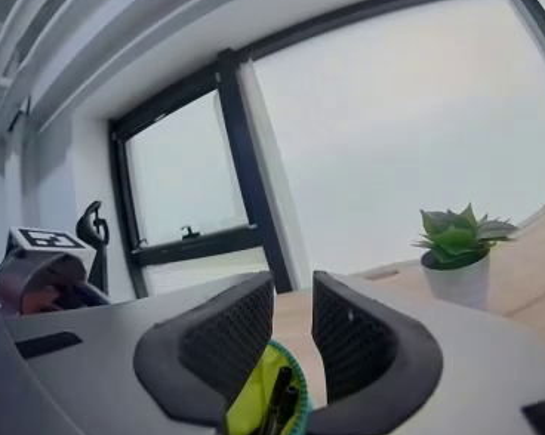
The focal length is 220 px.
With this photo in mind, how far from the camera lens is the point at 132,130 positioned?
46.10 inches

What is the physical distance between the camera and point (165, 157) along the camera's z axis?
1.154m

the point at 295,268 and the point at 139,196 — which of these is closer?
the point at 295,268

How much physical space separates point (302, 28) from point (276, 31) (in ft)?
0.430

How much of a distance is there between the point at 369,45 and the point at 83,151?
5.311 ft

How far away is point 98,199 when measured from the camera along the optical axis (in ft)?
3.675

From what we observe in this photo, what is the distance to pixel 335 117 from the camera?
34.32 inches

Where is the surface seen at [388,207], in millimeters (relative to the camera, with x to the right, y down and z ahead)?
(476, -26, 860)

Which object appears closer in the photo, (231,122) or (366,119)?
(366,119)

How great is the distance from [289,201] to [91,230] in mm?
816

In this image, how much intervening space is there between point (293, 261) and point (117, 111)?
1340 mm

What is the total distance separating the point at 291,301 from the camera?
583 mm

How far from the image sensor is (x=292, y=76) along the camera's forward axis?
898 millimetres

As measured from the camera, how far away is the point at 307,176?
950mm

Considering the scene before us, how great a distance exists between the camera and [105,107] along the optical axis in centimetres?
104.6

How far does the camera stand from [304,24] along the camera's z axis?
783 mm

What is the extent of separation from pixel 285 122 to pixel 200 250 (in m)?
0.735

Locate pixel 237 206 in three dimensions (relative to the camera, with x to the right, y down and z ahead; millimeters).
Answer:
(-161, -49, 1041)

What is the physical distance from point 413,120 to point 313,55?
55.1 cm

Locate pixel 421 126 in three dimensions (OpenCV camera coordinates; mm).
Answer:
(622, -356, 763)

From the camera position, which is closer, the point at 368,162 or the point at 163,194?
the point at 368,162
